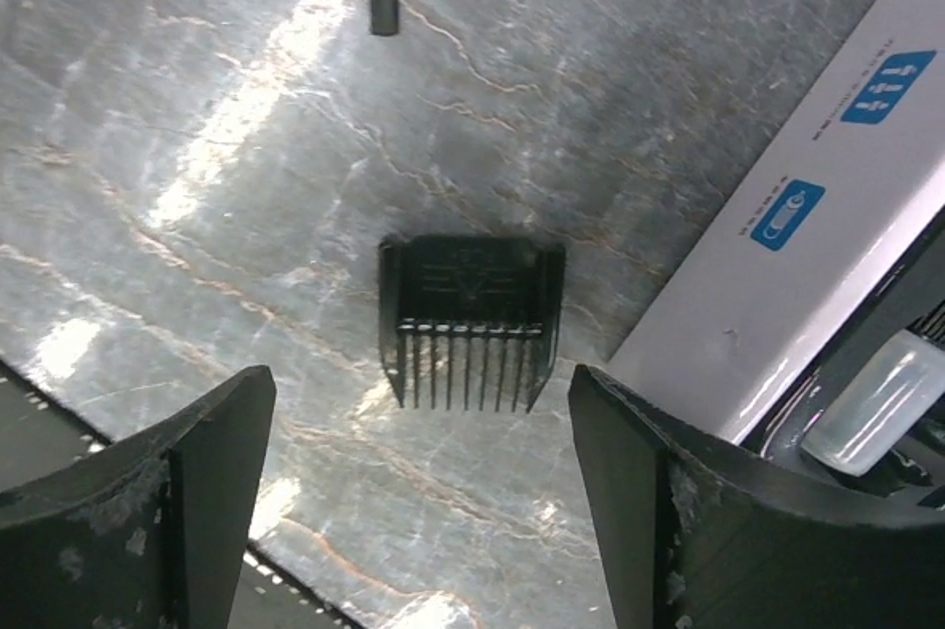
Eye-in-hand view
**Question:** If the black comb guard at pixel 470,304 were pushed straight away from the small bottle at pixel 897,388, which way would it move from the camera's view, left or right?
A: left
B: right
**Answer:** A

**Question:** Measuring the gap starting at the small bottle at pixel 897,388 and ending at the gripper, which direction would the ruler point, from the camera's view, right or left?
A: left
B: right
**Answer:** A

